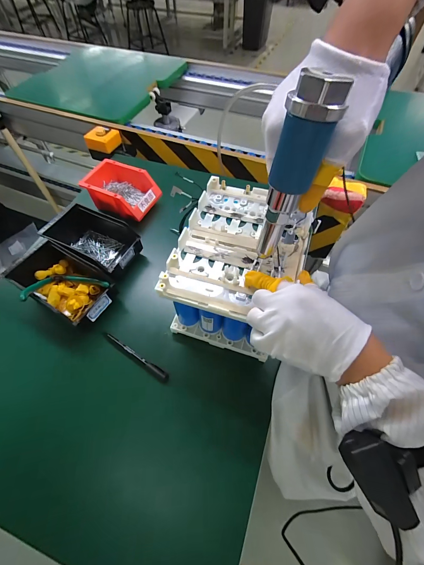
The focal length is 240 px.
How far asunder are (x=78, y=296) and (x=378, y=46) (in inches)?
19.87

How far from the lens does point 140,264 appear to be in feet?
1.78

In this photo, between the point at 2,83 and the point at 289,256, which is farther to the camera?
the point at 2,83

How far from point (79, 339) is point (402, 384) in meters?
0.49

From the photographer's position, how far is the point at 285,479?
36.8cm

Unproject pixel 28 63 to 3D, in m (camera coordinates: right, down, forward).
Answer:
(-1.131, -1.329, 1.571)

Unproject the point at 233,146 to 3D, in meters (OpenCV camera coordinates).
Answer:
(0.063, -0.410, 0.789)

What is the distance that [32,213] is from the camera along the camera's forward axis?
1.96 m

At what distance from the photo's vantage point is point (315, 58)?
0.22 meters

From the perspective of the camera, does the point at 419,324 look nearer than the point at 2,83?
Yes

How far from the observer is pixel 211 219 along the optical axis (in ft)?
1.29

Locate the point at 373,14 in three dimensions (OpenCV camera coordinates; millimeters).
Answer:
(116, -191, 196)

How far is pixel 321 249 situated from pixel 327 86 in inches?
26.22

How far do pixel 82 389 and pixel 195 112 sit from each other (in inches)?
49.26

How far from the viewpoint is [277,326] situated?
24.6cm

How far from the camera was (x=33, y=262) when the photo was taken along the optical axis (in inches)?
18.26

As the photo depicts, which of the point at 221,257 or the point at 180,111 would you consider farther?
the point at 180,111

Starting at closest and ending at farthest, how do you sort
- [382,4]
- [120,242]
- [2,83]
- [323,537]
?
1. [382,4]
2. [120,242]
3. [323,537]
4. [2,83]

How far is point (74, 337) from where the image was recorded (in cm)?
45.6

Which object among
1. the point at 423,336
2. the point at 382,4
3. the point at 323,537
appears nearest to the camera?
the point at 382,4

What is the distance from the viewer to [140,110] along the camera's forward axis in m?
1.02

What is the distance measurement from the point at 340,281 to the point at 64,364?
48.3 cm

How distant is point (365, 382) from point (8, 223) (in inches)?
81.92
